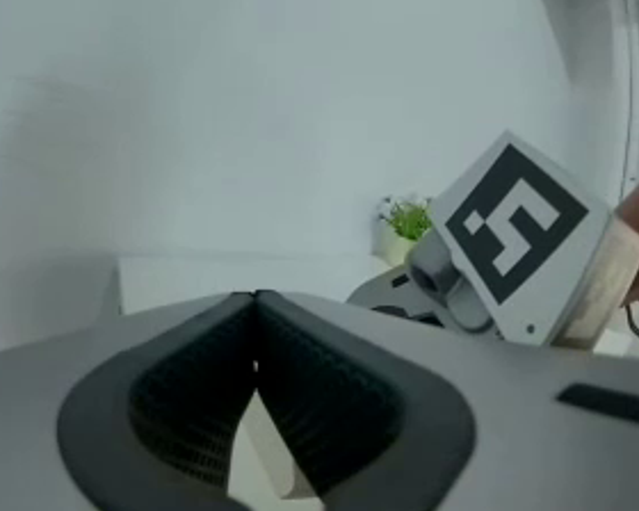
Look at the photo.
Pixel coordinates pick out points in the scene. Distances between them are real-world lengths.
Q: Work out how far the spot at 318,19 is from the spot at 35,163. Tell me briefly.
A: Just about 678 millimetres.
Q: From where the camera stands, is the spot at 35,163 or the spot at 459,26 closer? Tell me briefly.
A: Going with the spot at 35,163.
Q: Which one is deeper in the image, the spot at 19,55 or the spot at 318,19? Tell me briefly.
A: My answer is the spot at 318,19.
